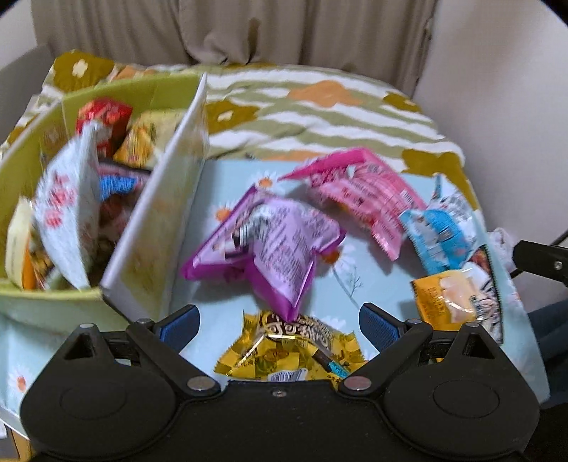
Of the two, point (344, 170) and the purple packet located at (273, 242), which one is farther back?
Answer: point (344, 170)
Of the two, the light blue daisy-print tabletop located at (213, 199) and point (275, 98), which one is farther back?
Answer: point (275, 98)
Of the two, point (325, 251) and point (383, 79), which one is farther back?
Answer: point (383, 79)
